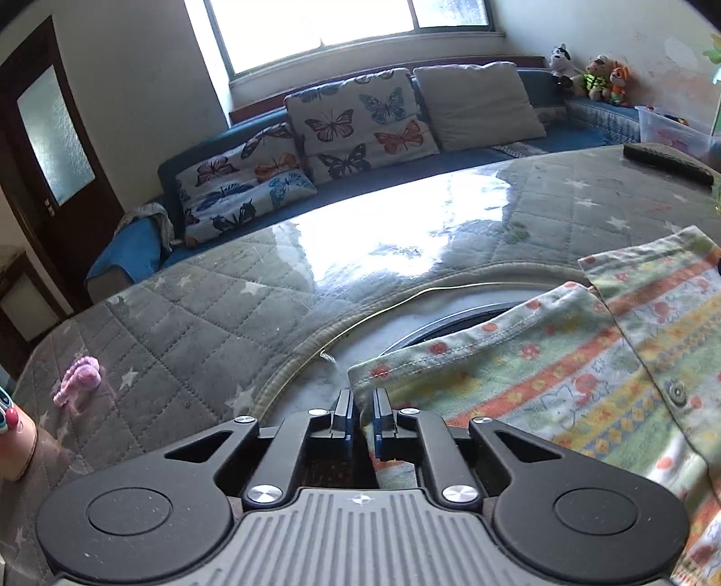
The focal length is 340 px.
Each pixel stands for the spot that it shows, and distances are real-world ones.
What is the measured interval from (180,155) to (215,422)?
1.677 metres

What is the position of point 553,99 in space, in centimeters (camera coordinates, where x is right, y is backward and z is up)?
(108.8, -140.8, 126.6)

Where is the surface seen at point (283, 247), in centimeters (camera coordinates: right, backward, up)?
(-8.3, -32.7, 7.1)

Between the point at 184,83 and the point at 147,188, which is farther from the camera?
the point at 147,188

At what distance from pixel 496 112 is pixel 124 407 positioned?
5.916 ft

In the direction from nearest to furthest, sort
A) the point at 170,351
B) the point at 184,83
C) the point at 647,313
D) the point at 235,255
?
the point at 647,313 → the point at 170,351 → the point at 235,255 → the point at 184,83

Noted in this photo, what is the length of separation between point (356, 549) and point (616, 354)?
7.20 inches

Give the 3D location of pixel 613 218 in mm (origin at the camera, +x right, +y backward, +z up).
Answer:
(234, -243, 93)

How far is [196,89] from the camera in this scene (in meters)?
1.252

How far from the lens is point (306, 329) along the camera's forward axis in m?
0.228

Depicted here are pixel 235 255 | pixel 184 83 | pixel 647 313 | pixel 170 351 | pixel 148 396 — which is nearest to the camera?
pixel 647 313

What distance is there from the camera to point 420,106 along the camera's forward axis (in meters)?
1.387

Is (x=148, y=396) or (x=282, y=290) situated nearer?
(x=148, y=396)

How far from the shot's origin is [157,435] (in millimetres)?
185

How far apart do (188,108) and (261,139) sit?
49.7 centimetres

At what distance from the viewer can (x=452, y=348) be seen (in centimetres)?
18.3

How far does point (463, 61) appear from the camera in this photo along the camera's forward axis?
1.715 m

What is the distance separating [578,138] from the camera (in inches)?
50.24

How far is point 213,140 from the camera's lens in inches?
53.04

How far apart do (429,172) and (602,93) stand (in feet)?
3.973

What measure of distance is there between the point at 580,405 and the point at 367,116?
5.017 feet

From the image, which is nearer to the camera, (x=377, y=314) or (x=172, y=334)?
(x=377, y=314)

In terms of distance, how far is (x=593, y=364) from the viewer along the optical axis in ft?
0.504
